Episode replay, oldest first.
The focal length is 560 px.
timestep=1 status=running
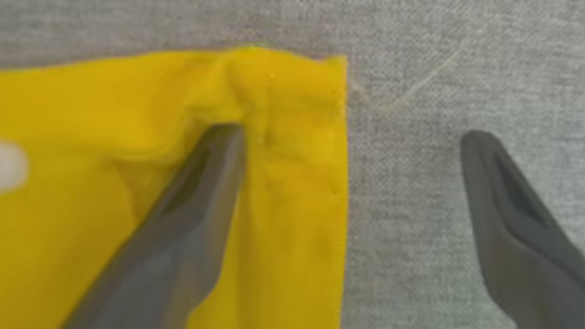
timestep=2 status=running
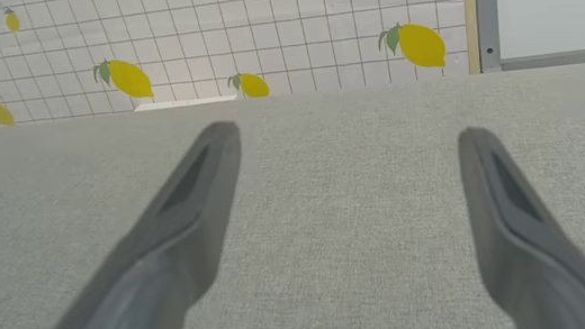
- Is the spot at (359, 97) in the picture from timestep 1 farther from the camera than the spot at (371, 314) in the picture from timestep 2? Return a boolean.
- False
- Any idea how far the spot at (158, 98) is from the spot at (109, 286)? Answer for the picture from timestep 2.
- Approx. 107.8cm.
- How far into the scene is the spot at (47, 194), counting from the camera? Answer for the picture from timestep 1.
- Approx. 9.4cm.
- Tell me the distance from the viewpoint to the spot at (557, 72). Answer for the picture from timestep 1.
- Approx. 10.6cm.
